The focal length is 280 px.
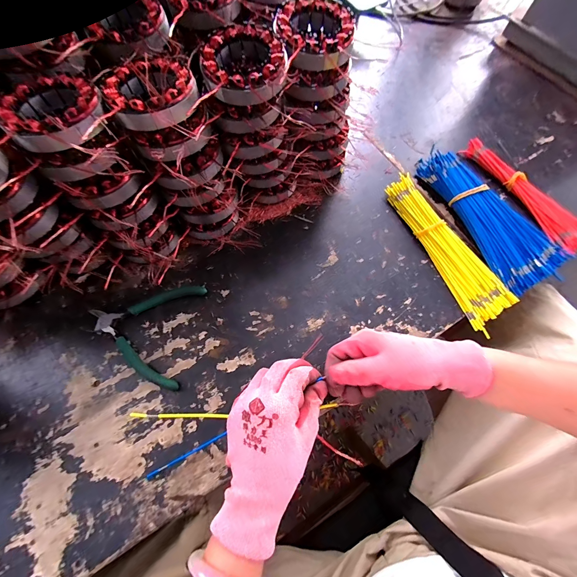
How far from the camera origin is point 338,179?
1.516ft

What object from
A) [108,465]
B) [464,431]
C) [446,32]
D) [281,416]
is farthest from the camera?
[446,32]

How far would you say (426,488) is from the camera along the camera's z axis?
1.374 feet

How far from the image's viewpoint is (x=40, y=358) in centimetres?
34.2

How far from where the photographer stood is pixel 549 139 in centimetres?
50.8

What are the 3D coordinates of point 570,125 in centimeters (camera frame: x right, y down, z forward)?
(53.7, -30.9, 52.7)

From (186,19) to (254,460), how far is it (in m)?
0.49

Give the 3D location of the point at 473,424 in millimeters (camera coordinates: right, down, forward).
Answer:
(282, 207, 422)

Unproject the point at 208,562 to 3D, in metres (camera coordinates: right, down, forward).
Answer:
(-0.061, 0.210, 0.212)

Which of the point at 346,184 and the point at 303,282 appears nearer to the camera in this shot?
the point at 303,282

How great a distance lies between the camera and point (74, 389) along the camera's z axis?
32.5cm

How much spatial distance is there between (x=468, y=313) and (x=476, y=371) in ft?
0.50

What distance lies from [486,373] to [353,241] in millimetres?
238

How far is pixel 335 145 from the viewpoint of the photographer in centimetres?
40.6

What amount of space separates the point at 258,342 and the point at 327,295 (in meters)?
0.11

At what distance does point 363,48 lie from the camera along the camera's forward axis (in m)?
0.66

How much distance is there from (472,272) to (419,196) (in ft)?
0.45

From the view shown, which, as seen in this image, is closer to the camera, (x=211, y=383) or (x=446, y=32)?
(x=211, y=383)

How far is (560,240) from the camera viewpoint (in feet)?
1.36

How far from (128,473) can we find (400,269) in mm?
412

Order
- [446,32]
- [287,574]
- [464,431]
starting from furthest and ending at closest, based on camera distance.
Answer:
[446,32]
[464,431]
[287,574]

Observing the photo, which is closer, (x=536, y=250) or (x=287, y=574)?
(x=287, y=574)

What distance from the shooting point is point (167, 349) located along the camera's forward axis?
0.35m
